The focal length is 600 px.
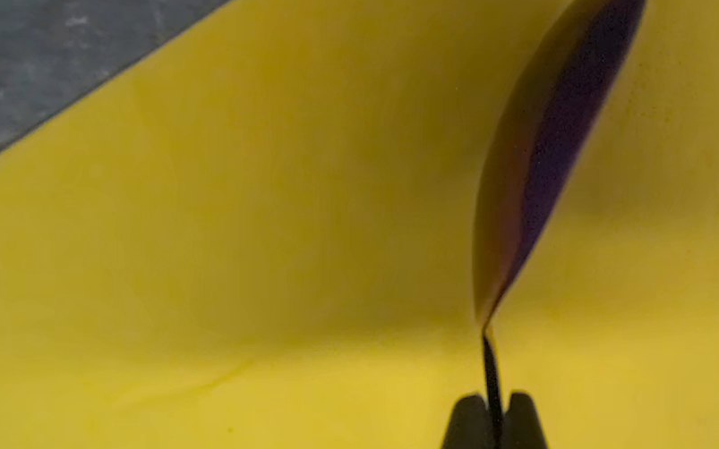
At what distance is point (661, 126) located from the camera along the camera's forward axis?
4.11 inches

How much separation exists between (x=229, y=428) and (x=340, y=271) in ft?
0.12

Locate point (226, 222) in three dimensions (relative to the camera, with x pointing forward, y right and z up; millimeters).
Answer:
(113, -21, 2)

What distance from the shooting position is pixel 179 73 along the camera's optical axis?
10.3 cm

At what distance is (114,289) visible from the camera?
11.9 centimetres

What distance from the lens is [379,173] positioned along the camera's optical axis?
109 millimetres

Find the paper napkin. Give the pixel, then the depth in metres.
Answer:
[211, 326], 0.121 metres

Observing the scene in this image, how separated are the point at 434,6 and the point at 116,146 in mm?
56

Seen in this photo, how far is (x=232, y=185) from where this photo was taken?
11.1cm

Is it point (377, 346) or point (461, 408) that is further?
point (377, 346)

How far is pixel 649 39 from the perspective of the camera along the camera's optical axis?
9.8 centimetres

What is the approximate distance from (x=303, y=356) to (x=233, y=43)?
0.06 meters

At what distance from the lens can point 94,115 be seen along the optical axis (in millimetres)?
107

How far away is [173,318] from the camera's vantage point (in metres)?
0.12

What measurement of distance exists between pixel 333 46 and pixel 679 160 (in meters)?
0.07

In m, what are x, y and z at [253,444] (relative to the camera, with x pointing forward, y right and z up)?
(0.132, -0.018, -0.037)

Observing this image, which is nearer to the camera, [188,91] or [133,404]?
[188,91]

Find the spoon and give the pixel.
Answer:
(556,131)

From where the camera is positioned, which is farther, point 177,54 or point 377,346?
point 377,346
